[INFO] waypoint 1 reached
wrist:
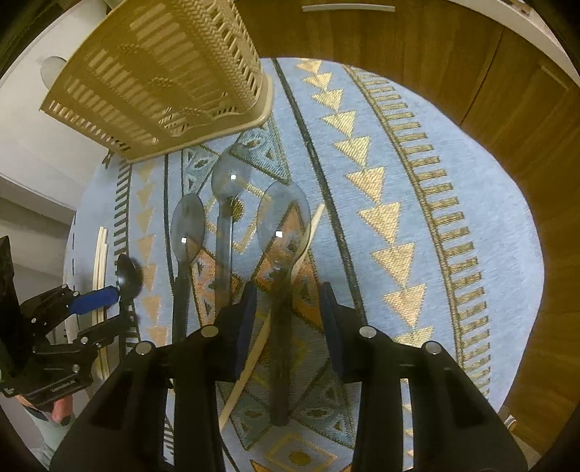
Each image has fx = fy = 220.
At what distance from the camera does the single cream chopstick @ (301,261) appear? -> 138 millimetres
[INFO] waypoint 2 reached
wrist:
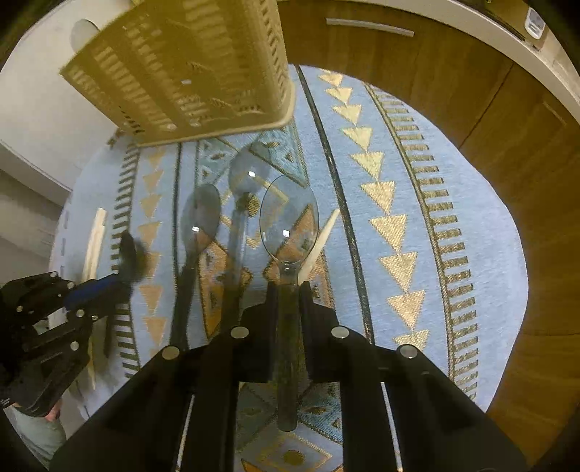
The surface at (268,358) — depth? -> 67 millimetres
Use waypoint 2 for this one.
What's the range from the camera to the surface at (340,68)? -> 322 millimetres
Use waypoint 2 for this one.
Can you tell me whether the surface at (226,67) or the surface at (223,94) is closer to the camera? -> The surface at (226,67)
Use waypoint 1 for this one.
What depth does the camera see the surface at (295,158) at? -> 152 millimetres
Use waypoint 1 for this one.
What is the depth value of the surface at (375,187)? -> 136 millimetres
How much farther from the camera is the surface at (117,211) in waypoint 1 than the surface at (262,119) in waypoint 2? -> 29 millimetres
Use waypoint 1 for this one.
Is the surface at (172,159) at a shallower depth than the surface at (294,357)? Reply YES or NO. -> NO
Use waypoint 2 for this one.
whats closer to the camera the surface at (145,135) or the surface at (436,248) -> The surface at (436,248)
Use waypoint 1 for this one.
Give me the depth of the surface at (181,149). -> 182 millimetres
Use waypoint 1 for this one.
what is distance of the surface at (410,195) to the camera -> 129 millimetres
